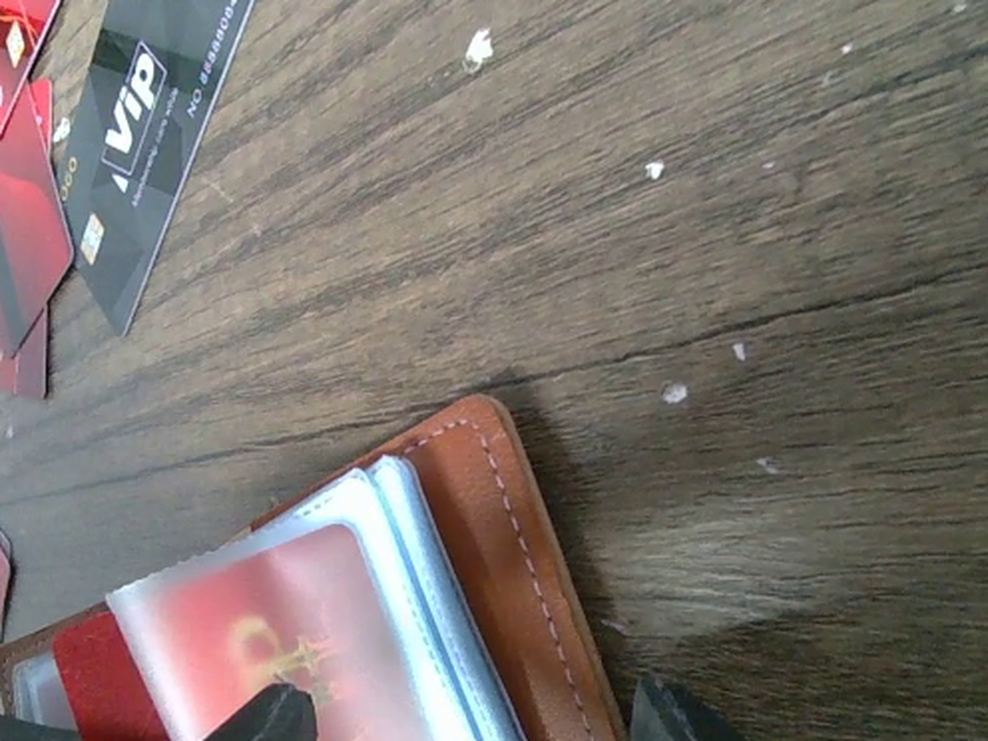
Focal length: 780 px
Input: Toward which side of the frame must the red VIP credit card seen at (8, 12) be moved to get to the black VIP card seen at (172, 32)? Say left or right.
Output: Right.
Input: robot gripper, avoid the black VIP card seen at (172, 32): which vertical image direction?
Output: Down.
